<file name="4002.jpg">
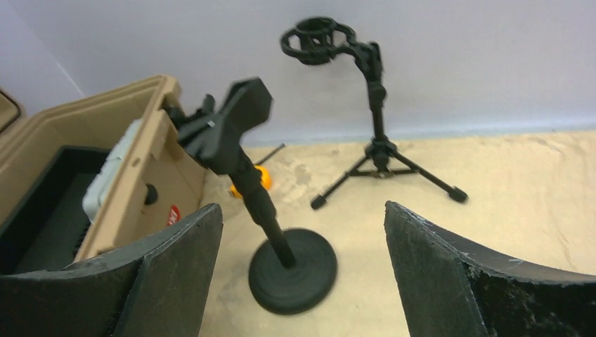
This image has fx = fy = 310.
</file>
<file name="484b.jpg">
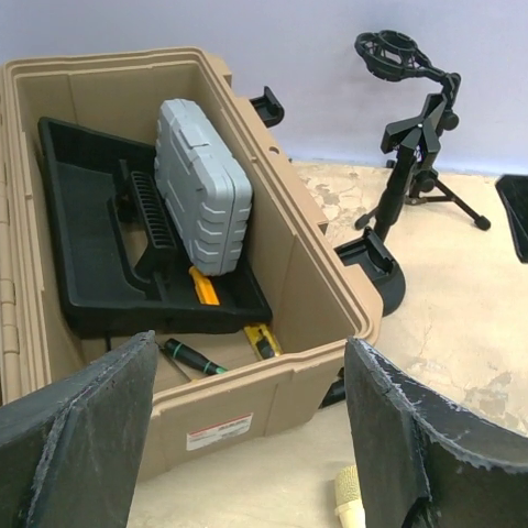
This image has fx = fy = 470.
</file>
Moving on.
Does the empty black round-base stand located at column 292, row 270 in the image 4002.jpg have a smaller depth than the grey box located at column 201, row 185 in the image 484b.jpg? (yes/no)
yes
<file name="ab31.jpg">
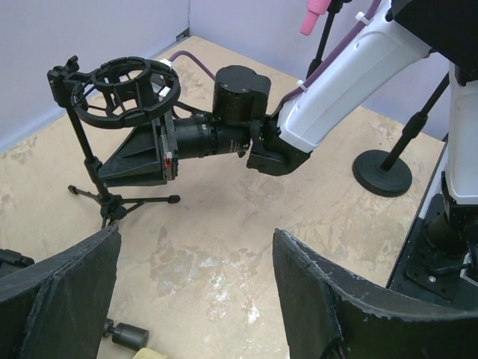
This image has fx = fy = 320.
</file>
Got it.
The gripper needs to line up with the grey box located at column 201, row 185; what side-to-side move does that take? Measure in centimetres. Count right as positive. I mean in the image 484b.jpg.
-6.2
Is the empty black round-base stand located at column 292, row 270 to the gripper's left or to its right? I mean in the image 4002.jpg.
left
